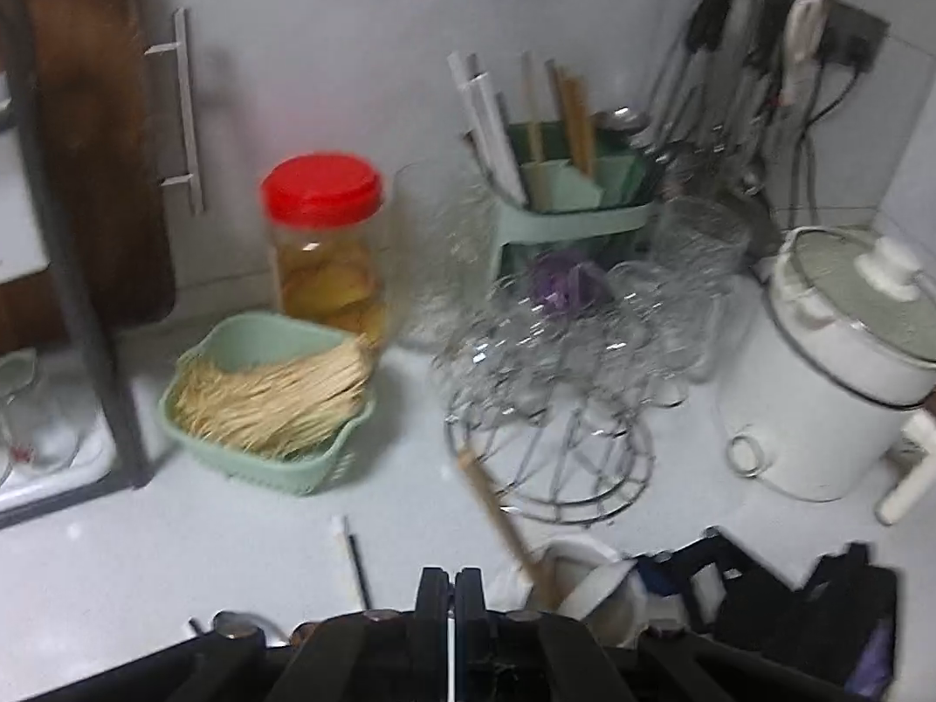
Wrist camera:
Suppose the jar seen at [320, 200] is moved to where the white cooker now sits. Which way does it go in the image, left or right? right
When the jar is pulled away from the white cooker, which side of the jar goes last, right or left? right
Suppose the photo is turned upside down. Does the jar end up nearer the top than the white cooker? no
